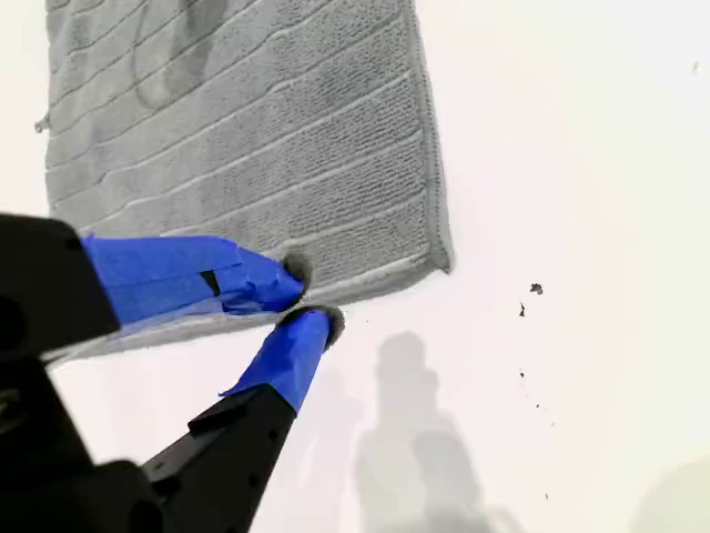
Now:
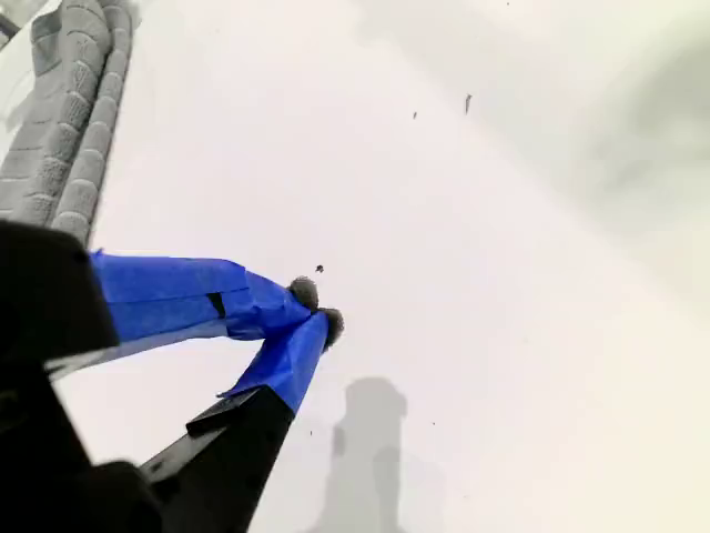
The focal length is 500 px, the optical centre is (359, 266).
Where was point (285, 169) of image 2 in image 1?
[486, 140]
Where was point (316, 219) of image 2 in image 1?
[542, 219]
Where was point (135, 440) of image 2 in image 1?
[343, 461]
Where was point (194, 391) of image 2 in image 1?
[405, 422]
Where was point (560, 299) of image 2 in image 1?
out of view
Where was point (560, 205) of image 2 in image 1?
out of view
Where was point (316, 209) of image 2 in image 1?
[541, 204]
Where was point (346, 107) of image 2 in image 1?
[574, 47]
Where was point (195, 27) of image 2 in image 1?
out of view
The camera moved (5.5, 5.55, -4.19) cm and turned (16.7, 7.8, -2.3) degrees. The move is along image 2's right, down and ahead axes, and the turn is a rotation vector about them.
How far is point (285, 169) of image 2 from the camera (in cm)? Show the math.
In image 1: (486, 140)
Lens distortion: small
With the camera's turn undone = (486, 140) rotated by (-16.7, -7.8, 2.3) degrees = (414, 293)
Disparity in x = 414 − 285 = 129 px
Pixels from centre = 414 − 359 = 55 px
Depth = (focal length × move right − pixels from centre × move ahead) / disparity = (500 × 5.5 − 55 × (-4.19)) / 129 = (2750 − (-230.45)) / 129 = 2980.45 / 129 = 23.1 cm
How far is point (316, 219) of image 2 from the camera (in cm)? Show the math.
In image 1: (542, 219)
Lens distortion: small
With the camera's turn undone = (542, 219) rotated by (-16.7, -7.8, 2.3) degrees = (469, 371)
Disparity in x = 469 − 316 = 153 px
Pixels from centre = 469 − 359 = 110 px
Depth = (focal length × move right − pixels from centre × move ahead) / disparity = (500 × 5.5 − 110 × (-4.19)) / 153 = (2750 − (-460.9)) / 153 = 3210.9 / 153 = 21.0 cm
